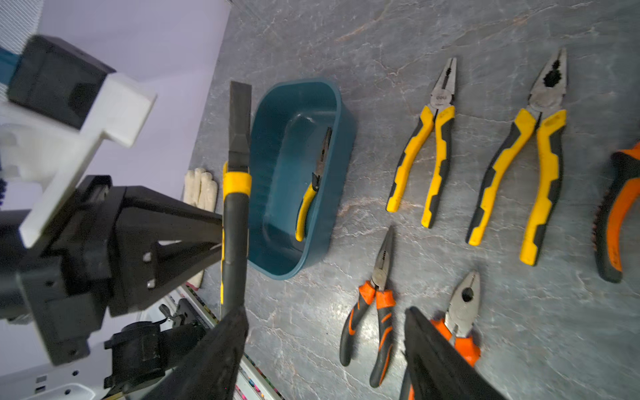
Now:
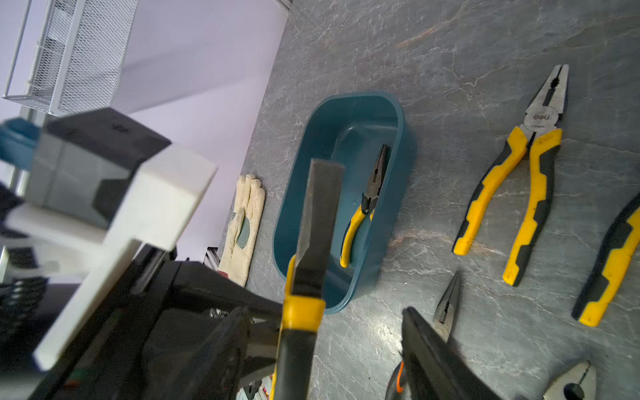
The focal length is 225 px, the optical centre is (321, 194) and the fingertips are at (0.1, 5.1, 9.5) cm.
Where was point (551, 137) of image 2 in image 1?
[447, 112]
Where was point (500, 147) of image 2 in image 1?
[416, 123]
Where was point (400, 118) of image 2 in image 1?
[338, 101]
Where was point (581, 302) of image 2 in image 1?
[470, 229]
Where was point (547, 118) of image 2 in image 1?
[445, 98]
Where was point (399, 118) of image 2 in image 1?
[337, 101]
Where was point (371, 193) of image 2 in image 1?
[320, 171]
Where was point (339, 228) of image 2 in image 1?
[293, 208]
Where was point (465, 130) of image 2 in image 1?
[392, 111]
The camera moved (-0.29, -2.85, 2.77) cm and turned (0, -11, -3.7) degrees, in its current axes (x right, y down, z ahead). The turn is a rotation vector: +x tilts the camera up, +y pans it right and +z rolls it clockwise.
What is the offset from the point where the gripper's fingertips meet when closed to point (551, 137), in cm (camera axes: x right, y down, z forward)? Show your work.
Match in image 1: (447, 112)
Lens distortion: small
Corrected for the turn = (447, 112) rotated by (0, 11, 3.7) degrees = (518, 111)
Shift in x = 518 - 551 = -33 px
Pixels from centre = 518 - 321 = 197 px
Depth = (focal length · move right - pixels from centre · move ahead) / shift = (225 · (-0.29) - 197 · 2.77) / (-33) = (-65.25 - 545.69) / (-33) = -610.94 / (-33) = 18.5 cm
Right of the camera ≈ 19.0 cm
Down from the camera ≈ -4.4 cm
Offset = (right, down, depth) - fingertips = (19.0, -4.4, 18.5) - (0.1, 5.1, 9.5) = (18.9, -9.5, 9.0) cm
Would the fingertips close on that exact spot? no
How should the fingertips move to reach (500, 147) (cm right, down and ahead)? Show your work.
Match in image 1: (416, 123)
Lens distortion: small
Corrected for the turn = (416, 123) rotated by (0, 11, 3.7) degrees = (477, 124)
Shift in x = 477 - 500 = -23 px
Pixels from centre = 477 - 321 = 156 px
Depth = (focal length · move right - pixels from centre · move ahead) / shift = (225 · (-0.29) - 156 · 2.77) / (-23) = (-65.25 - 432.12) / (-23) = -497.37 / (-23) = 21.6 cm
Right of the camera ≈ 17.2 cm
Down from the camera ≈ -4.2 cm
Offset = (right, down, depth) - fingertips = (17.2, -4.2, 21.6) - (0.1, 5.1, 9.5) = (17.1, -9.3, 12.1) cm
Would the fingertips close on that exact spot? no
